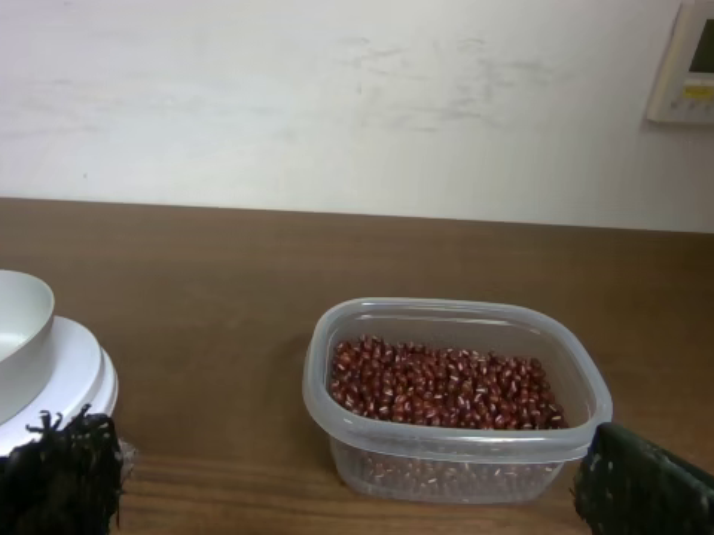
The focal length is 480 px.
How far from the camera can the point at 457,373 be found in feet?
0.97

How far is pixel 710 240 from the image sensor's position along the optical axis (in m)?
0.63

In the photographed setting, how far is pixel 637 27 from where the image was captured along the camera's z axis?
1.726 ft

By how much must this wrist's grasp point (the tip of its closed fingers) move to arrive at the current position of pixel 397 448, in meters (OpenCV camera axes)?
(0.019, 0.049, 0.129)

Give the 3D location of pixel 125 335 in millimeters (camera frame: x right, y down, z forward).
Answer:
(-188, 55, 392)

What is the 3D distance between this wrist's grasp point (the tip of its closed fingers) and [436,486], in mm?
186

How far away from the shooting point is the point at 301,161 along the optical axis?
600 mm

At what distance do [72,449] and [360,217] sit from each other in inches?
21.99

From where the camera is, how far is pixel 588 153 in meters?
0.60

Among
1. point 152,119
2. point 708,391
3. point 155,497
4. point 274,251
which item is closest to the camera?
point 155,497

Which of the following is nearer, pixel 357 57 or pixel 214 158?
pixel 357 57

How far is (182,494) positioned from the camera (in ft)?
0.89

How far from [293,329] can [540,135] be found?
390 millimetres

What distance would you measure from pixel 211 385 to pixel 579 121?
1.668 ft

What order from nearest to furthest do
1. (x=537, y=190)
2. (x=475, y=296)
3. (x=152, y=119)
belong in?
(x=475, y=296)
(x=152, y=119)
(x=537, y=190)

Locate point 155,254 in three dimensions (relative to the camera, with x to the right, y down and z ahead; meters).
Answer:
(-0.213, -0.013, 0.509)

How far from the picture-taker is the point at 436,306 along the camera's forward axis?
1.044ft

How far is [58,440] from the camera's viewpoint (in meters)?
0.08

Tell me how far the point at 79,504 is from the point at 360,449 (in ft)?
0.56

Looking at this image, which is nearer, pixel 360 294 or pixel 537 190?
pixel 360 294

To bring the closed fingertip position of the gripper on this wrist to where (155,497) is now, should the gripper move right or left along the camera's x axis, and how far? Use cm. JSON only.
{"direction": "left", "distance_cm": 11.3}

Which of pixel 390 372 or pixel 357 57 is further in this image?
pixel 357 57

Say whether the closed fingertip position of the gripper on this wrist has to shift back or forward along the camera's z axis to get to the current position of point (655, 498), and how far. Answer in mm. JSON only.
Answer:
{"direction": "back", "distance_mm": 20}

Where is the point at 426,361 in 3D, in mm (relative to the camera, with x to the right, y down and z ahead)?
(43, 59, 303)

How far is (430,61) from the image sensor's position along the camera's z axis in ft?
1.78

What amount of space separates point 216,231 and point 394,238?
0.692 ft

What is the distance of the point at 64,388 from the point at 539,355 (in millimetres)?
291
